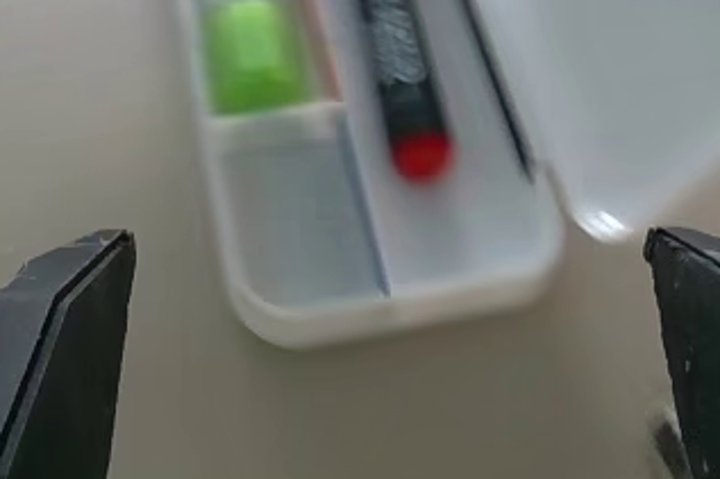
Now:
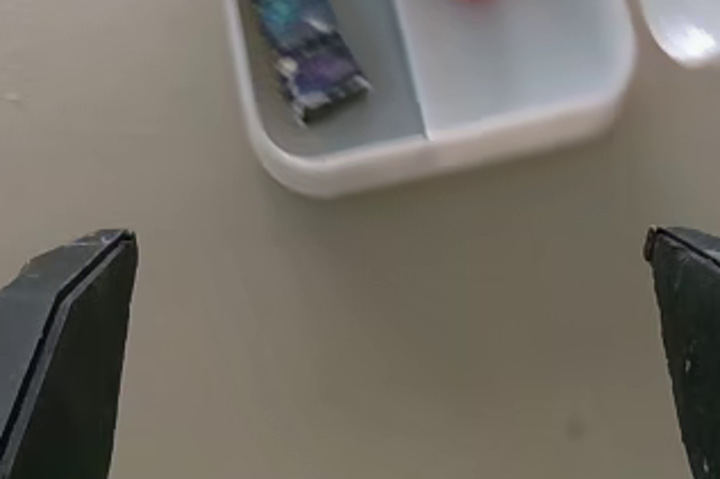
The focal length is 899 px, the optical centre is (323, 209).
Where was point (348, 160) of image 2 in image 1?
[322, 311]
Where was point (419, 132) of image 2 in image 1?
[380, 289]
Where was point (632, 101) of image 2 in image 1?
[555, 275]
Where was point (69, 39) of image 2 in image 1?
[63, 200]
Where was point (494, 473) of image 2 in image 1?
out of view
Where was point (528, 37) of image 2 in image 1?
[470, 217]
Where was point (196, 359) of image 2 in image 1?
out of view
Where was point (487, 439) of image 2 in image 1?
out of view
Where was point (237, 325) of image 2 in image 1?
[213, 461]
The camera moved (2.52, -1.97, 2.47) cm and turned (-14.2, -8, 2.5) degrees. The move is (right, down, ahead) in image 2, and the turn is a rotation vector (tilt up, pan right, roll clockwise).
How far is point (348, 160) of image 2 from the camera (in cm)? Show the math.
Same point in image 1: (322, 311)
Lens distortion: small
With the camera's turn undone = (322, 311) rotated by (14.2, 8, -2.5) degrees = (449, 84)
Shift in x = 449 - 348 = 101 px
Pixels from centre = 449 - 323 = 126 px
Depth = (focal length * move right - pixels from centre * move ahead) / shift = (899 * 2.52 - 126 * 2.47) / 101 = (2265.48 - 311.22) / 101 = 1954.26 / 101 = 19.3 cm
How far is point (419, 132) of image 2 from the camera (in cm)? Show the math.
Same point in image 1: (380, 289)
Lens distortion: small
With the camera's turn undone = (380, 289) rotated by (14.2, 8, -2.5) degrees = (508, 58)
Shift in x = 508 - 419 = 89 px
Pixels from centre = 508 - 323 = 185 px
Depth = (focal length * move right - pixels from centre * move ahead) / shift = (899 * 2.52 - 185 * 2.47) / 89 = (2265.48 - 456.95) / 89 = 1808.53 / 89 = 20.3 cm
